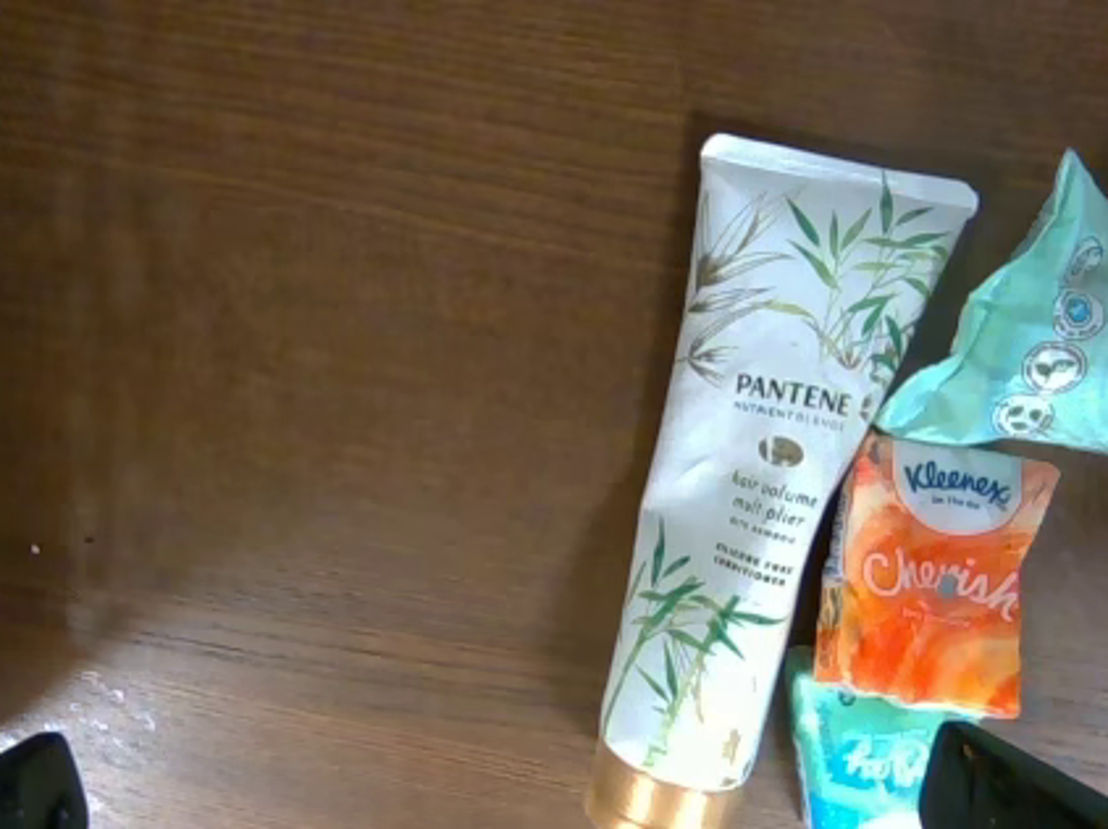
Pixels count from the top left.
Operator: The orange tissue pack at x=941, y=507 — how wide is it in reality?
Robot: The breadth of the orange tissue pack at x=941, y=507 is about 5.0 cm.
